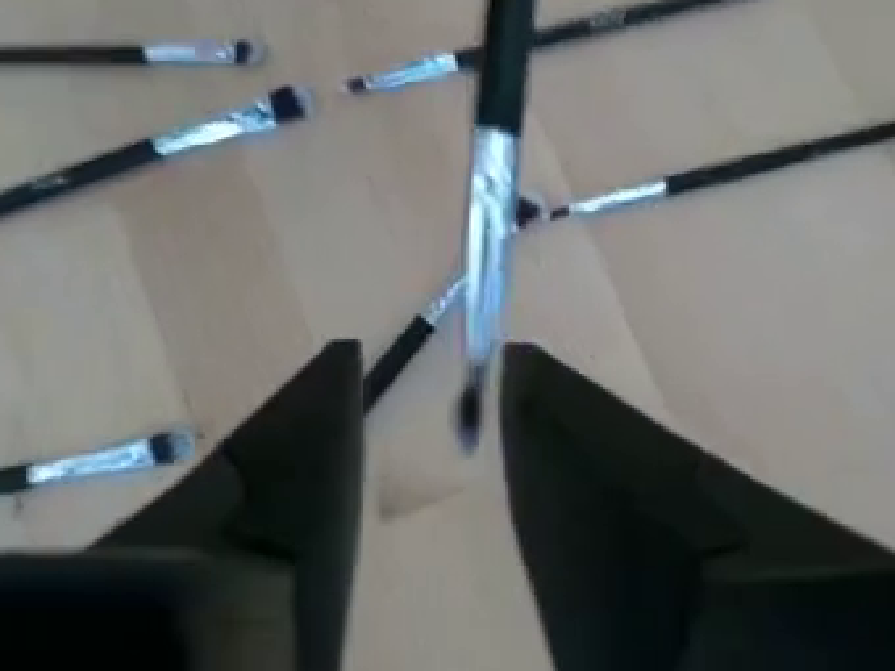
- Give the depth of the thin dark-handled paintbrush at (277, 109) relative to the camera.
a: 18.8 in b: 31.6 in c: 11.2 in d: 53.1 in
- c
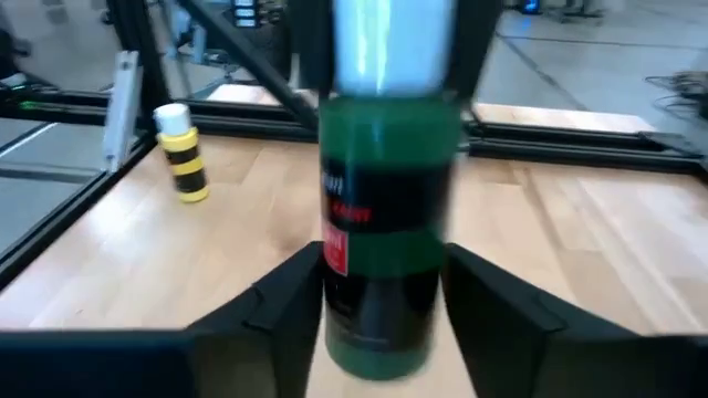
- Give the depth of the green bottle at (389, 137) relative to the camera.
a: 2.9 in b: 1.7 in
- a
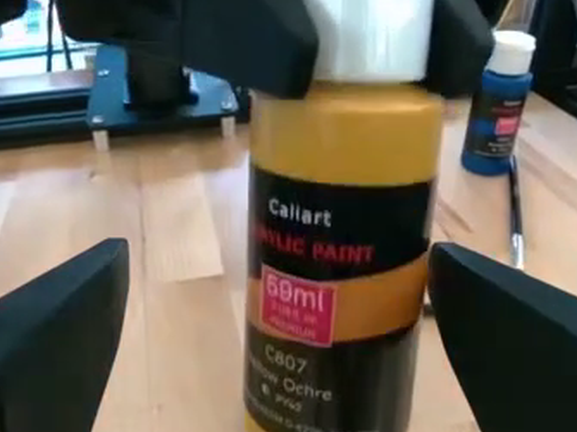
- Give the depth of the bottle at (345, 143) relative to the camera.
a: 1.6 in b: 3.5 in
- b
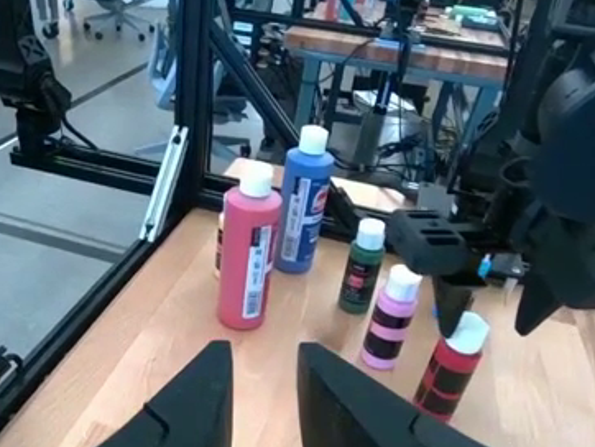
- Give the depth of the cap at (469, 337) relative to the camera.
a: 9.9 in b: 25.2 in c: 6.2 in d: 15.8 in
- d
